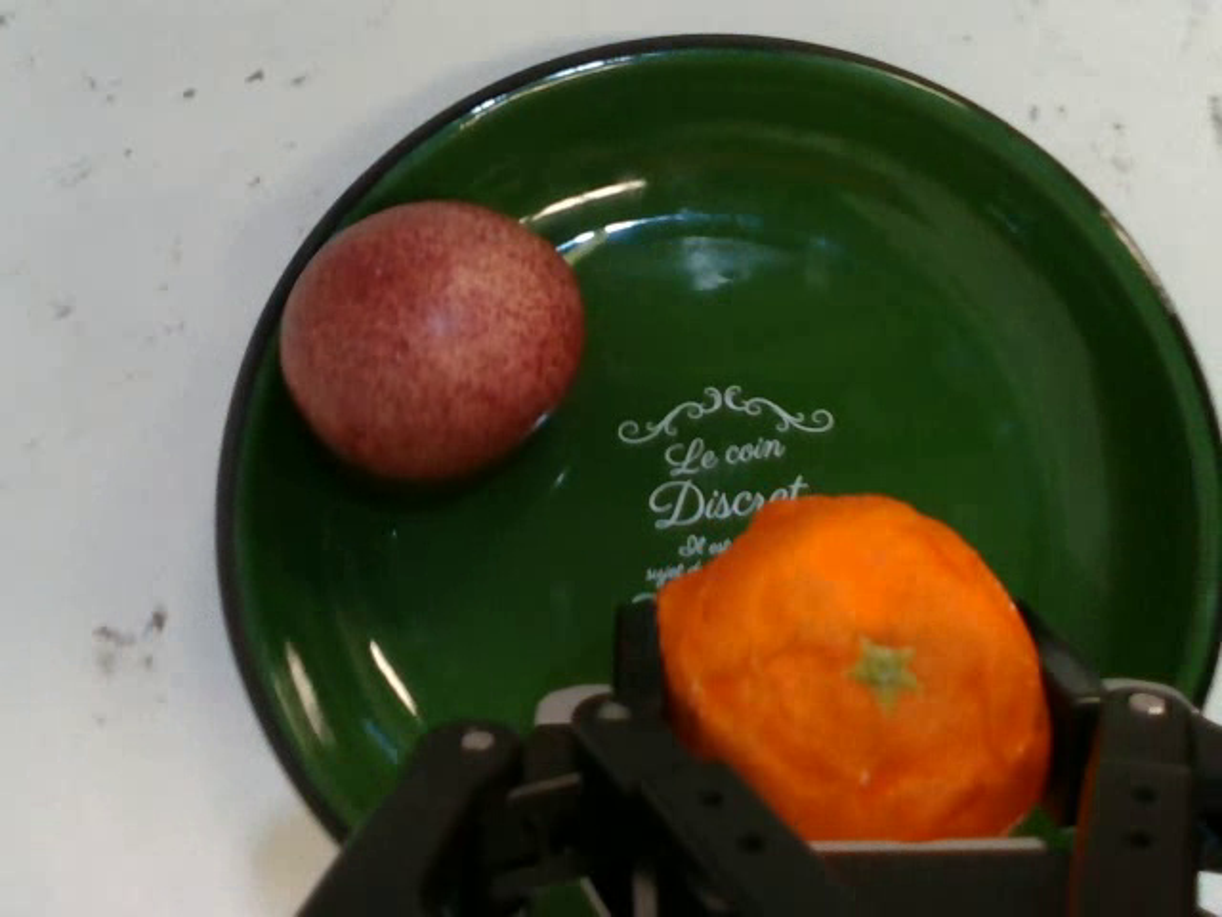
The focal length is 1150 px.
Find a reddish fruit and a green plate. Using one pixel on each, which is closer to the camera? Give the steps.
Reddish fruit: at (434, 339), depth ≈ 23.5 cm
Green plate: at (1070, 344), depth ≈ 29.0 cm
Compare the depths: 23.5 < 29.0
Answer: reddish fruit
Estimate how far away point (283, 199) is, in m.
0.305
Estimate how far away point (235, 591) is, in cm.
25.1
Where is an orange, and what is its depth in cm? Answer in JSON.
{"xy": [854, 669], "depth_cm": 14.7}
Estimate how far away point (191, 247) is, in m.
0.302
